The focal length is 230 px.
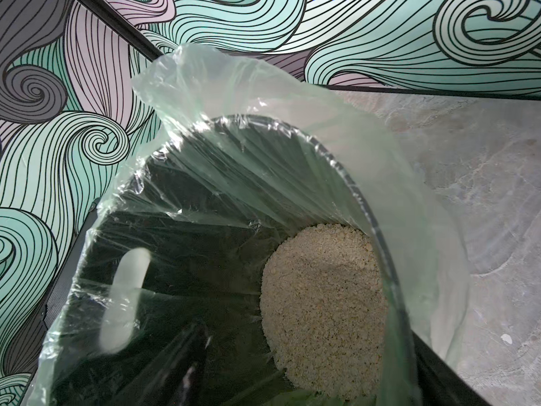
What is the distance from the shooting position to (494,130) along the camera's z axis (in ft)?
0.831

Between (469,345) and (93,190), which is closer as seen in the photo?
(469,345)

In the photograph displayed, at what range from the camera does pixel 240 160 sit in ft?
0.482

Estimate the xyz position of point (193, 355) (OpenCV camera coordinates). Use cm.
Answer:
(-3.2, 6.1, 10.1)

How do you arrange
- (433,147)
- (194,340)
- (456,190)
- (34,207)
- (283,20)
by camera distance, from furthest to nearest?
(34,207)
(283,20)
(433,147)
(456,190)
(194,340)

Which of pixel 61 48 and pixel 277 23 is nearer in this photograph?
pixel 277 23

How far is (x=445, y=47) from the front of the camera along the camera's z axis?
26.6cm

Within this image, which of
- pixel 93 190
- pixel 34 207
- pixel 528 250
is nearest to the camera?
pixel 528 250

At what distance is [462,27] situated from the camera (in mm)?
240

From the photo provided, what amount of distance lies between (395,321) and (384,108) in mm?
346

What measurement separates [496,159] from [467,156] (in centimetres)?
2.8

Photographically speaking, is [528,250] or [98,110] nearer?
[528,250]

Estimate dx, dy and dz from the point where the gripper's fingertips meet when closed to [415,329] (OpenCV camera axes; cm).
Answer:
(8.4, 2.6, 4.4)

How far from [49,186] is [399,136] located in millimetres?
752

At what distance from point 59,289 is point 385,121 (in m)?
0.776

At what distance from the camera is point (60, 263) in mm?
642

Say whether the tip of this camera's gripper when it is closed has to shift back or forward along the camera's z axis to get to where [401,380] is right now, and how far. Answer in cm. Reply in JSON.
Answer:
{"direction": "back", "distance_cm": 3.3}

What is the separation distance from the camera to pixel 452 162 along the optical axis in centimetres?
26.8

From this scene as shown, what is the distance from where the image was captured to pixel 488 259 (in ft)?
0.747

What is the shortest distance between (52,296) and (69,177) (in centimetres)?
26.4

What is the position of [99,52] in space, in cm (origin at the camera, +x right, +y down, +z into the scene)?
(-39.9, -33.1, 56.9)

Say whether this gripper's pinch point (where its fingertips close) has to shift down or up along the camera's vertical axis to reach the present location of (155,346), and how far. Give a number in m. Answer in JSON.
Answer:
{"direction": "down", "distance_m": 0.045}

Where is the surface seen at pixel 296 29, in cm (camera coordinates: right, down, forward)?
(4.3, -26.0, 36.1)

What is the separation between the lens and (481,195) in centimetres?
24.5

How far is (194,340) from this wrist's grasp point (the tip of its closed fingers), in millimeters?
42

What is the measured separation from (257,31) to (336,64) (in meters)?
0.152

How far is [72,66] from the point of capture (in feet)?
1.790
